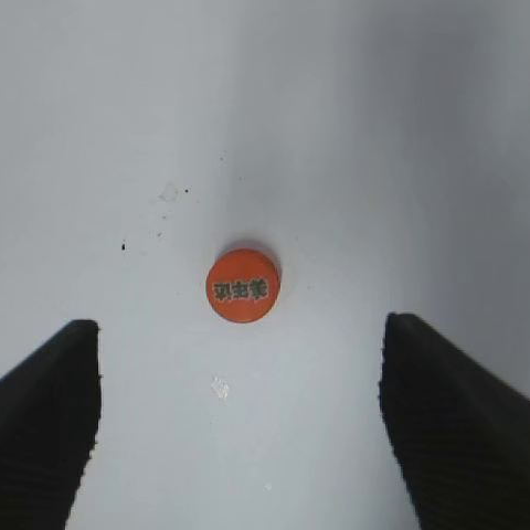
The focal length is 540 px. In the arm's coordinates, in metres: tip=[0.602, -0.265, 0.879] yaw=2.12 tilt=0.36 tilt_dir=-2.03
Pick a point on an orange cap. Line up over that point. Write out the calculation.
Orange cap: at (243, 278)
Where the gripper would land: (287, 277)
Offset right in the image ≈ -0.016 m
Offset up in the image ≈ 0.002 m
Image right, in the arm's axes = (cos(yaw), sin(yaw)) = (cos(2.12), sin(2.12)) = (-0.522, 0.853)
Image up, in the arm's axes = (-sin(yaw), cos(yaw)) = (-0.853, -0.522)
Move = offset right × image right + offset up × image up = -0.016 × (-0.522, 0.853) + 0.002 × (-0.853, -0.522) = (0.007, -0.015) m
Goal = tip + move = (0.602, -0.265) + (0.007, -0.015) = (0.609, -0.280) m
Distance to move = √(0.007² + (-0.015)²) = 0.017 m
Already lined up (within 0.02 m)? 0.017 < 0.02, so yes
